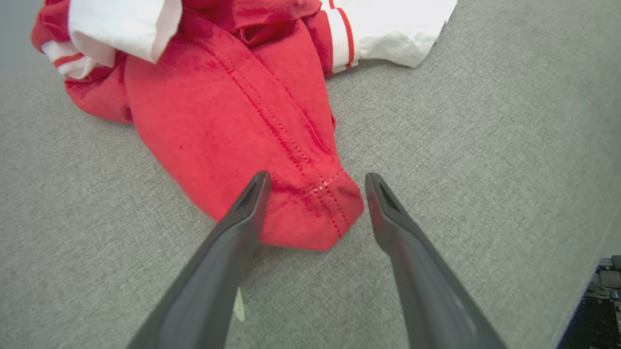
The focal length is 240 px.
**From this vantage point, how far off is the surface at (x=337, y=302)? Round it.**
The depth is 0.11 m.

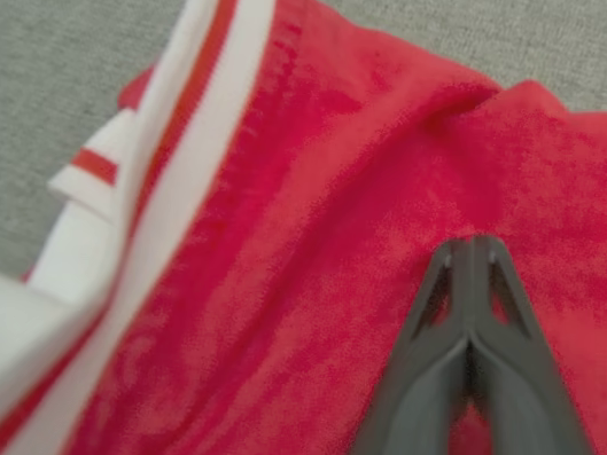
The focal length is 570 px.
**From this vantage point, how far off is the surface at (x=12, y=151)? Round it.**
The depth is 0.14 m.

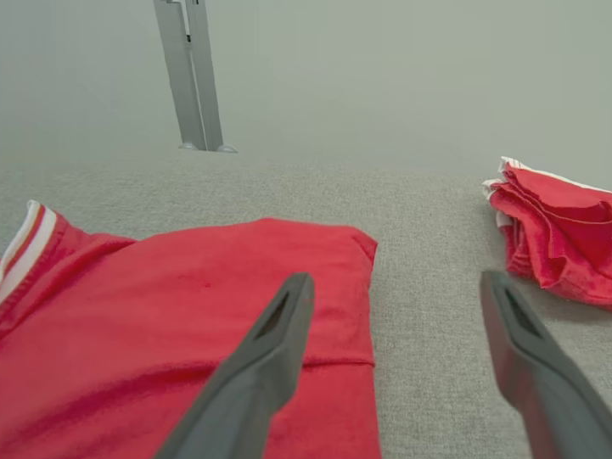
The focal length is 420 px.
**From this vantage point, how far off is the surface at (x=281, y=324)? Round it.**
The depth is 0.09 m.

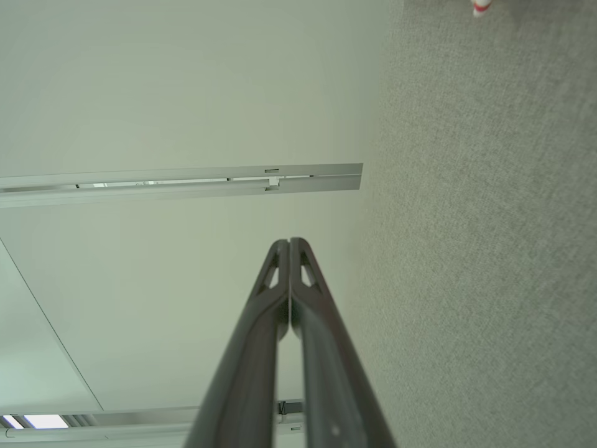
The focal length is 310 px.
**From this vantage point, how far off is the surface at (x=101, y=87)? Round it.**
The depth is 0.63 m.

